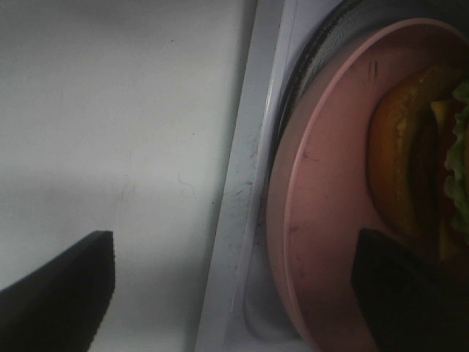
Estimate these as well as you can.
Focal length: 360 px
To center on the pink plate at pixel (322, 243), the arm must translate right.
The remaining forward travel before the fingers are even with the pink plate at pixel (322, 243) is nine centimetres.
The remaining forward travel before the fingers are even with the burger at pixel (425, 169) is nine centimetres.
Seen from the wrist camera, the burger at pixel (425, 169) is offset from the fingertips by eleven centimetres right.
